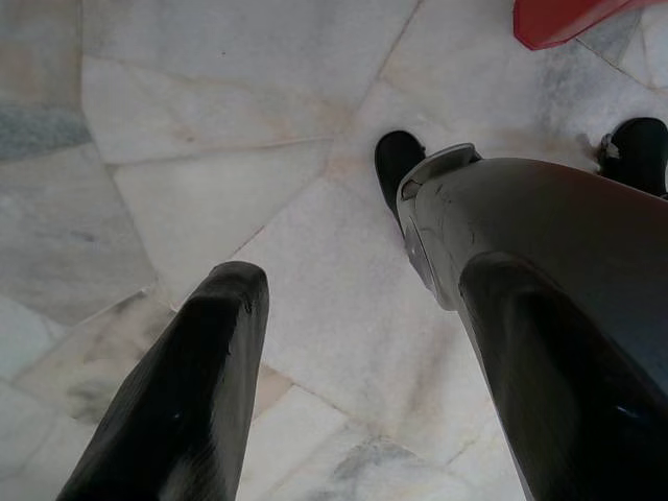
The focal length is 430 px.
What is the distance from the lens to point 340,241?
0.63m

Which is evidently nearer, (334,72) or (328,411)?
(334,72)

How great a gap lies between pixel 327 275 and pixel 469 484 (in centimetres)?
44.5

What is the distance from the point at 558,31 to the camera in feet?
1.60

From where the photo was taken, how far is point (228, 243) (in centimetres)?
64.0

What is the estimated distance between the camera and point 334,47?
0.56 metres

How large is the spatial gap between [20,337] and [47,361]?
0.06 meters

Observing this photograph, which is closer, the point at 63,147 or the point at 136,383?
the point at 136,383

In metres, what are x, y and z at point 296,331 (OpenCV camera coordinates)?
(-0.063, 0.128, 0.671)

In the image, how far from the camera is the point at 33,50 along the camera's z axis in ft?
1.92

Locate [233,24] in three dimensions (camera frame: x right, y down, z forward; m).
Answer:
(-0.138, -0.301, 0.559)

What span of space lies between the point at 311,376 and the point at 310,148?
36.0 cm

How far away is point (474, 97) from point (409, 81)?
0.09 meters

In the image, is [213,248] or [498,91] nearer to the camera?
[498,91]

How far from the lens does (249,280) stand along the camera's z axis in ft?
0.28

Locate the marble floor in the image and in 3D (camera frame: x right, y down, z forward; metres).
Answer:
(208,156), at (-0.185, -0.136, 0.607)

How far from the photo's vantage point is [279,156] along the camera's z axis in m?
0.60

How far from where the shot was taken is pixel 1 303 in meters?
0.70
